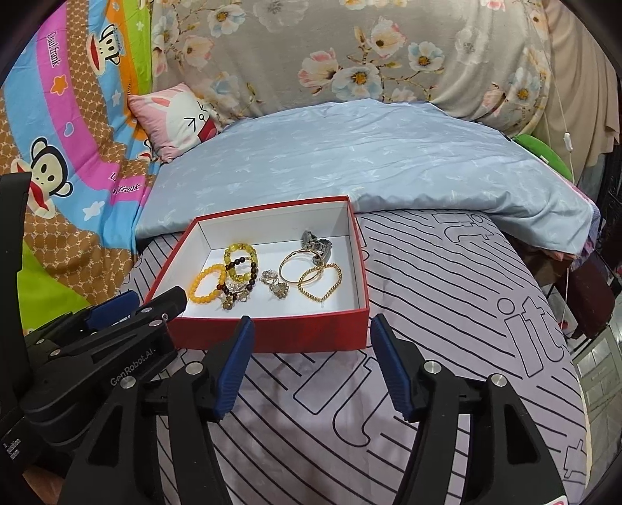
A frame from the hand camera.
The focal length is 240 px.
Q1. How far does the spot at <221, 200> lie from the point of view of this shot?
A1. 0.415 m

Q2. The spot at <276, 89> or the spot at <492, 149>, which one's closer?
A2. The spot at <492, 149>

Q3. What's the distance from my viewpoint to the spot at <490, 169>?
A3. 0.422 m

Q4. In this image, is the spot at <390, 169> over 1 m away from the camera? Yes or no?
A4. No

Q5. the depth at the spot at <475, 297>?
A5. 0.233 m

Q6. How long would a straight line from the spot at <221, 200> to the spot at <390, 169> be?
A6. 0.325 m

